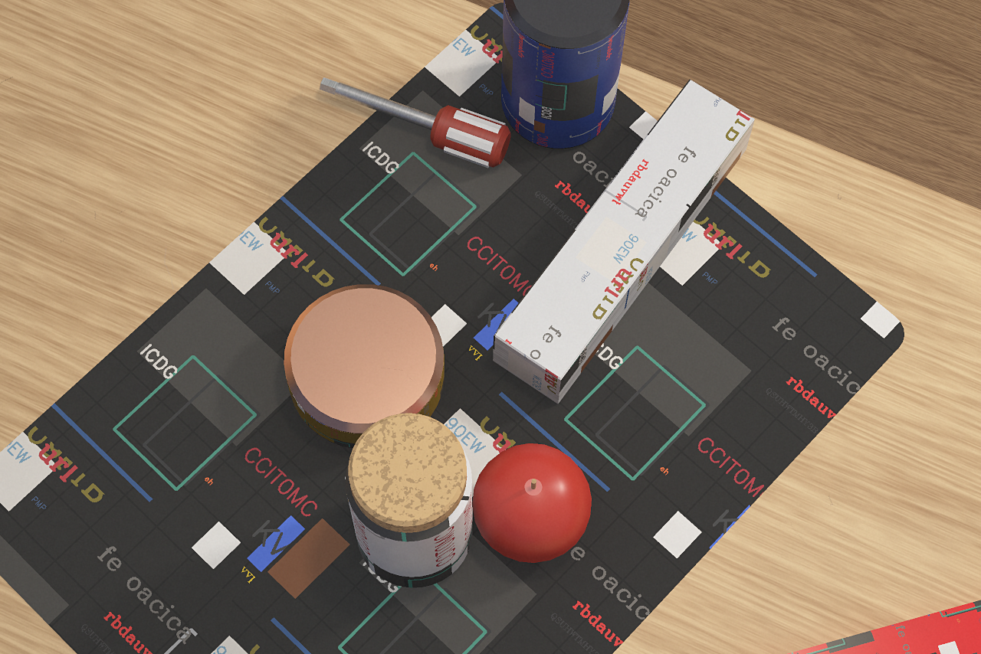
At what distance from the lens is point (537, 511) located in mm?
959

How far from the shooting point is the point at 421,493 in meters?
0.898

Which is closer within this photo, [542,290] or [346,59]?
[542,290]

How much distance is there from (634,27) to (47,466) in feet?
3.782

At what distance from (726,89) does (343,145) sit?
3.216 ft

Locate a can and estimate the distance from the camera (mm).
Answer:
(362,361), 1009 mm

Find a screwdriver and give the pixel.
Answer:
(445, 127)

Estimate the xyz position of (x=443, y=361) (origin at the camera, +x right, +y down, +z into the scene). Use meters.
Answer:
(-0.025, 0.018, 1.014)

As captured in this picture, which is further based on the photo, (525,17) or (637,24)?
(637,24)

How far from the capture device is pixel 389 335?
39.95 inches

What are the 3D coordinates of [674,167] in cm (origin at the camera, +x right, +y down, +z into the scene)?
(10.1, -8.8, 104.8)

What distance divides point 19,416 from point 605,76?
14.45 inches

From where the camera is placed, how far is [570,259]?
1027 mm

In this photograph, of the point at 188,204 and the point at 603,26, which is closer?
the point at 603,26

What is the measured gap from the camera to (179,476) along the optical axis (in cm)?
102.2

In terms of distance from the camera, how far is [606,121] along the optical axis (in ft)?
3.576

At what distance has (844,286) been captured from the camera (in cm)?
106.5

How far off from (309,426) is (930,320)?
348 mm

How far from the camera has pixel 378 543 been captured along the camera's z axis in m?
0.927
